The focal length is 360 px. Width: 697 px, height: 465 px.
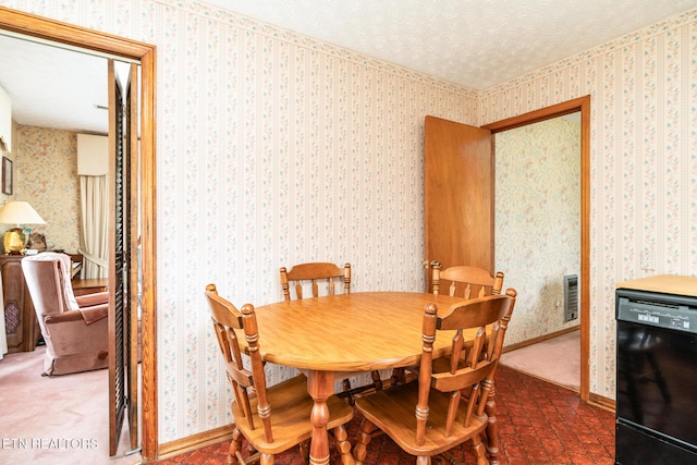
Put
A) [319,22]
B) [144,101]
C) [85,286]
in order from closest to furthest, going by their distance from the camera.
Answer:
1. [144,101]
2. [319,22]
3. [85,286]

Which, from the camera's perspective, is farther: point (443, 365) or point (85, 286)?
point (85, 286)

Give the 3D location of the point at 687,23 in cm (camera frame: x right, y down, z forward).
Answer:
(212, -131, 224)

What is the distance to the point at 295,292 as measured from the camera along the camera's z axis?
8.15 ft

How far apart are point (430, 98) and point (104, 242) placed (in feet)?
16.1

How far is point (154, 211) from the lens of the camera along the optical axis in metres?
2.00

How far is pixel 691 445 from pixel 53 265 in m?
4.42

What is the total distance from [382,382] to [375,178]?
5.06ft

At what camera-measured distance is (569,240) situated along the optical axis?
14.3ft

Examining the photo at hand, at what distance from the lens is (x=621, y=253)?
2527mm

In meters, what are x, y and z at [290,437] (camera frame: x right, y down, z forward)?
(-0.22, 0.79, 1.37)

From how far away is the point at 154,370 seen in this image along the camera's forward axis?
1989 millimetres

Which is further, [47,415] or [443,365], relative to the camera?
[47,415]

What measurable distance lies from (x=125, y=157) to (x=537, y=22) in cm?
275

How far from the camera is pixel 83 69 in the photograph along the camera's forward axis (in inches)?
121

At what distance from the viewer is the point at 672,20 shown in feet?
7.52

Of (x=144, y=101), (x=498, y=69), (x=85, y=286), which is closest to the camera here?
(x=144, y=101)

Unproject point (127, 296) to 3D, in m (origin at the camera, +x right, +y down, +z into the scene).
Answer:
(-1.32, 0.38, 2.14)

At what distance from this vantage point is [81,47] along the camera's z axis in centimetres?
185

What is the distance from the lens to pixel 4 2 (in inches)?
65.7

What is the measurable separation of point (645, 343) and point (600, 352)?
889 mm

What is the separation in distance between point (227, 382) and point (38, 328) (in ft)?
10.0

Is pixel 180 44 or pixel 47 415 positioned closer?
pixel 180 44
